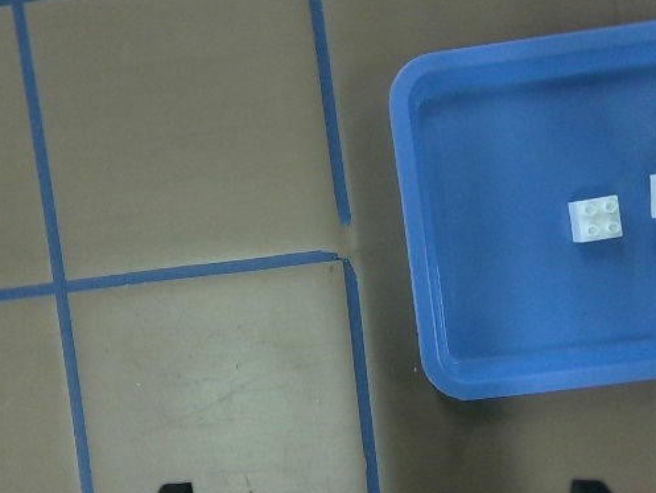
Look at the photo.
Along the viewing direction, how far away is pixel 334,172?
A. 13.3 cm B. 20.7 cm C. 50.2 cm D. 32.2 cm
C. 50.2 cm

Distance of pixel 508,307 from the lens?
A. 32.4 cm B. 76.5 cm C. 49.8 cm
C. 49.8 cm

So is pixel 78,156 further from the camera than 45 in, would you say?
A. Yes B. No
B. No

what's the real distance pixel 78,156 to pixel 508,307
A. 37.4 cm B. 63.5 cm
A. 37.4 cm

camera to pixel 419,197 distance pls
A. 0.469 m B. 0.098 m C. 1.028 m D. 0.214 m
A. 0.469 m

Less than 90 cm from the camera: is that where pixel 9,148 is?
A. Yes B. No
A. Yes

